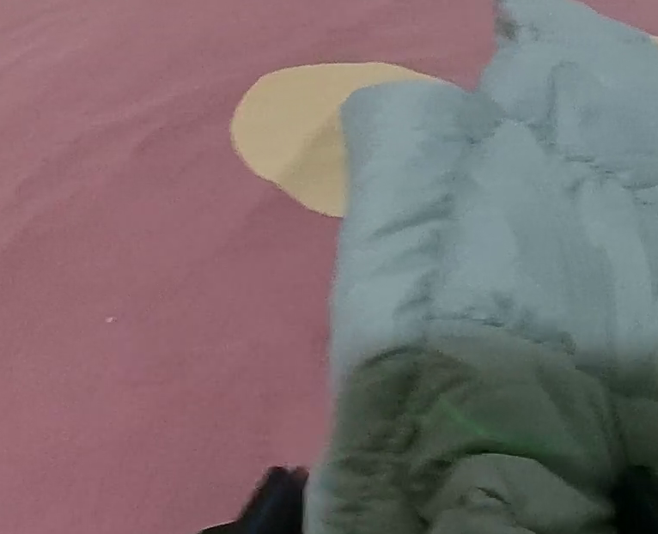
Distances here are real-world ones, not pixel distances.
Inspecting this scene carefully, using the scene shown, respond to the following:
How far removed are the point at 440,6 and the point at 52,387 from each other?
25.9 cm

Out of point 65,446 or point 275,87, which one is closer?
point 65,446

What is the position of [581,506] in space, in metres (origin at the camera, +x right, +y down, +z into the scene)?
(0.045, 0.044, 0.080)

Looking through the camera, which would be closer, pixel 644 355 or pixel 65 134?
pixel 644 355

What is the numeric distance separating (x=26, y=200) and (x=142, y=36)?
115mm

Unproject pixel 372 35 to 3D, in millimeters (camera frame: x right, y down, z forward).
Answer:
(15, -113, 239)

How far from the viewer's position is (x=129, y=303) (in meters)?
0.146

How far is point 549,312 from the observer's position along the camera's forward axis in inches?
4.35

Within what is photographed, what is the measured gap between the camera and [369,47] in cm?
23.1

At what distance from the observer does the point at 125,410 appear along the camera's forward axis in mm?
127

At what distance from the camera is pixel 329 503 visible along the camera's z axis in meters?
0.091

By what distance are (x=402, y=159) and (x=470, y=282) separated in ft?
0.160

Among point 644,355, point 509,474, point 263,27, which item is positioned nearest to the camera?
point 509,474

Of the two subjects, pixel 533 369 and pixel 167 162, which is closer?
pixel 533 369

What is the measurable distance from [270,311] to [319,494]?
0.063 metres

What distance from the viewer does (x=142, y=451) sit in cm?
12.1

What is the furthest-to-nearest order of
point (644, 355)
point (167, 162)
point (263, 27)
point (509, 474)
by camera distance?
point (263, 27) > point (167, 162) > point (644, 355) > point (509, 474)

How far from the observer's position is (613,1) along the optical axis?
306mm

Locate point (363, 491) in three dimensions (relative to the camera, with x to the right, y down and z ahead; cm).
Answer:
(0.5, 4.2, 9.2)

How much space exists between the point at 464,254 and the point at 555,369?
0.116 feet

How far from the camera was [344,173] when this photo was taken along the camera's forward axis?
179 mm

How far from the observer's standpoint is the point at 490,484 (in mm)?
81

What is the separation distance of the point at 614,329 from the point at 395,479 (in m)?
0.068
